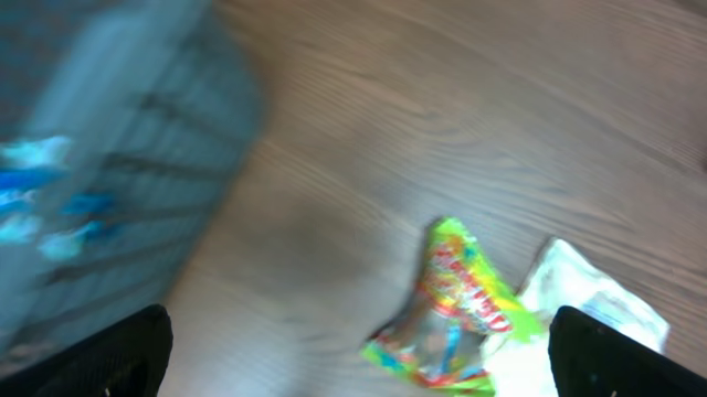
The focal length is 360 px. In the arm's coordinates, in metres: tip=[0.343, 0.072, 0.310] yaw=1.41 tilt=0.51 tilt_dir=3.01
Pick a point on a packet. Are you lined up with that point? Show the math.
Packet: at (465, 308)
Going straight down, the gripper lands at: (358, 243)
Offset right in the picture ≈ 0.107 m
Offset up in the picture ≈ -0.059 m
Picture right, in the arm's axes = (cos(yaw), sin(yaw)) = (cos(1.41), sin(1.41)) = (0.160, 0.987)
Picture up, in the arm's axes = (-sin(yaw), cos(yaw)) = (-0.987, 0.160)
Move = offset right × picture right + offset up × picture up = 0.107 × (0.160, 0.987) + (-0.059) × (-0.987, 0.160) = (0.075, 0.096) m
Target = tip + move = (0.343, 0.072) + (0.075, 0.096) = (0.418, 0.168) m
Length of the move = √(0.075² + 0.096²) = 0.122 m
Lined up (within 0.02 m)? 0.122 ≥ 0.02, so no
